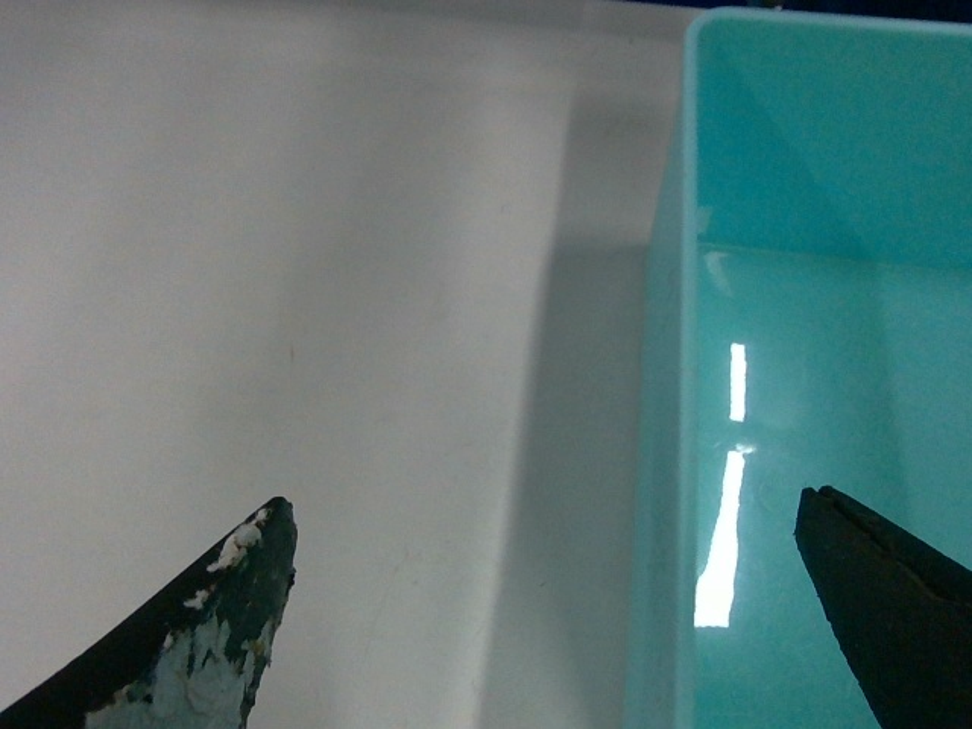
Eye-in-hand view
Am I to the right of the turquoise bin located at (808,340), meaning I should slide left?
No
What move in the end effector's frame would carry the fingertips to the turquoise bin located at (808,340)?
116 millimetres right / 40 millimetres down / 141 millimetres forward
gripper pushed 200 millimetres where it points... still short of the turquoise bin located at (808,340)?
No
